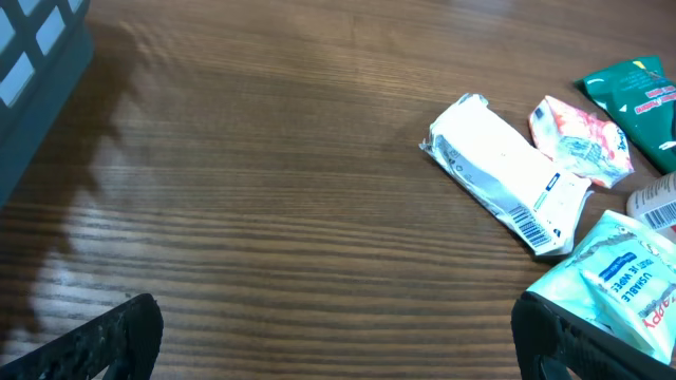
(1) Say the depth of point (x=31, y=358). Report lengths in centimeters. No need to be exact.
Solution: Roughly 6 centimeters from the viewpoint.
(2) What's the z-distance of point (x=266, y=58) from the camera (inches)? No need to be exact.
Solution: Close to 11 inches.
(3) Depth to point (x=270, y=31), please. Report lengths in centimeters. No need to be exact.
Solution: Its depth is about 30 centimeters.
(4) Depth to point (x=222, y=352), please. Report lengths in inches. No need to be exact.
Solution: Close to 7 inches.
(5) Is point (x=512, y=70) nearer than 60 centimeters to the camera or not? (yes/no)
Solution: Yes.
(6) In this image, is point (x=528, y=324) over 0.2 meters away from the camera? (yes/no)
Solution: No.
